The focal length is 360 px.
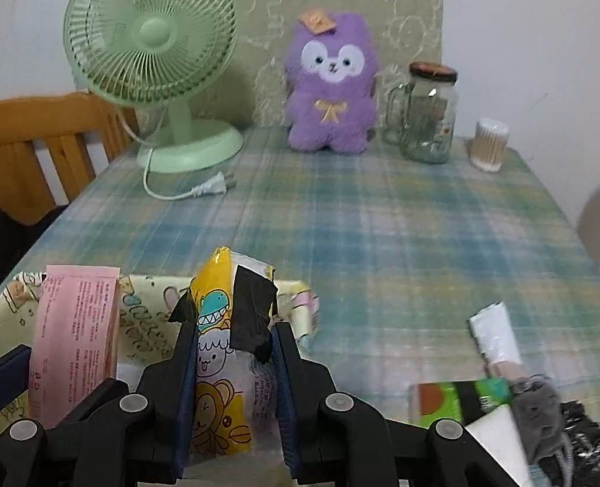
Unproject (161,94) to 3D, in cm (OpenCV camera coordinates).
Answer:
(-16.7, -18.9, 40.1)

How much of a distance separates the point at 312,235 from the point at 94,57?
331mm

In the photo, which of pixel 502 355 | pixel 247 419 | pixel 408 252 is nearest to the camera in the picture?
pixel 247 419

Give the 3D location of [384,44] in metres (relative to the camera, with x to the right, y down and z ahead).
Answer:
(0.151, -0.320, 0.519)

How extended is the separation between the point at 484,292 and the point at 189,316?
297mm

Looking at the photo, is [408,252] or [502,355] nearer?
[502,355]

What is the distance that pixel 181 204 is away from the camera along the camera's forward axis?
433mm

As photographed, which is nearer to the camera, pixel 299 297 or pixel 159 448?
pixel 159 448

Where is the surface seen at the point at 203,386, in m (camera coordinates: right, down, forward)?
(-0.026, 0.040, 0.092)

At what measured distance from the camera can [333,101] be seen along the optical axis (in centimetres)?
48.7

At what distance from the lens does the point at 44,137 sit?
62.0 centimetres

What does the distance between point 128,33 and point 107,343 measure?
36.8cm

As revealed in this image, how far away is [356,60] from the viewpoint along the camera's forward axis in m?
0.48

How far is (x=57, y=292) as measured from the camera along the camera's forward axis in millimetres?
127

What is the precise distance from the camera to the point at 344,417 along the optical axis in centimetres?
7.5

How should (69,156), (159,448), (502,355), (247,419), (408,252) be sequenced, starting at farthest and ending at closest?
(69,156) → (408,252) → (502,355) → (247,419) → (159,448)

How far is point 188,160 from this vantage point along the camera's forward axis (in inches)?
19.64

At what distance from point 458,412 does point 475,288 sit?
0.15m

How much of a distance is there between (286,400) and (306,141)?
0.48 meters

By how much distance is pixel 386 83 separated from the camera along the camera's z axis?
0.56m

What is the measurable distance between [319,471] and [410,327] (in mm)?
242

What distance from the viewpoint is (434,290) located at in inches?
12.69

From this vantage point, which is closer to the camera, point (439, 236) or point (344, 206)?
point (439, 236)
